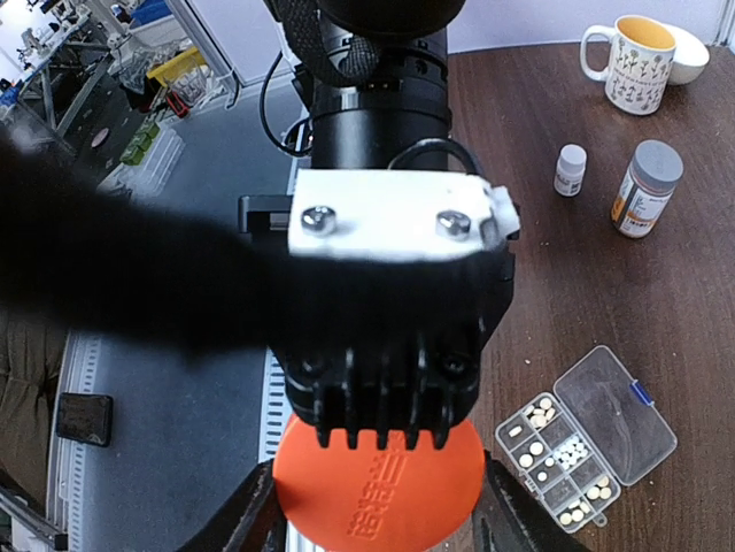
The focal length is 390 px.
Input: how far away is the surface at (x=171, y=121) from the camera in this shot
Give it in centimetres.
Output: 73.1
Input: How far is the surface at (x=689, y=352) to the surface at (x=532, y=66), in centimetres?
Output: 46.8
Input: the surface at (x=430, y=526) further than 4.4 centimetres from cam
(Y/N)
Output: Y
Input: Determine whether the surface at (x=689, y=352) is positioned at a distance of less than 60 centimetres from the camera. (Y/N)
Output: Y
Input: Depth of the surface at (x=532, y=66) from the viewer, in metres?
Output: 0.521
